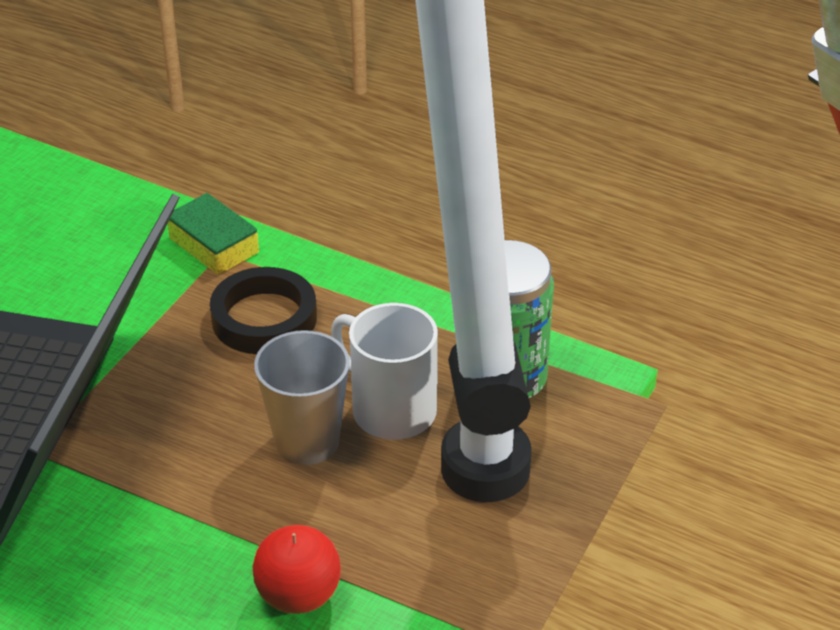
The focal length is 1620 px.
**Question:** Estimate the distance that separates the cup located at (307, 415) and the sponge located at (213, 233). Give it in meters. A rough figure will do.
**Answer:** 0.3 m

**Question:** How much distance separates the camera from the mug located at (392, 384) (meters)? A rough figure will do.
**Answer:** 1.5 m

**Question:** Which sits further from the lens, the cup located at (307, 415) or the sponge located at (213, 233)?
**Answer:** The sponge

**Question:** Tell me the distance between the spot at (55, 396) and the spot at (171, 537). Give it in meters. A rough figure will do.
**Answer:** 0.2 m

**Question:** Of the spot at (424, 407) and the spot at (322, 235), which one is farther from the camera?
**Answer:** The spot at (322, 235)

**Question:** what depth is the spot at (171, 537) at
Give it in meters. A rough figure will do.
**Answer:** 1.4 m

**Question:** From the mug located at (392, 384), how far is the spot at (396, 149) (meters)? A rough figure will do.
**Answer:** 1.8 m

**Question:** how far apart the spot at (322, 235) and the spot at (427, 333)
Give it in meters. A rough figure will do.
**Answer:** 1.6 m

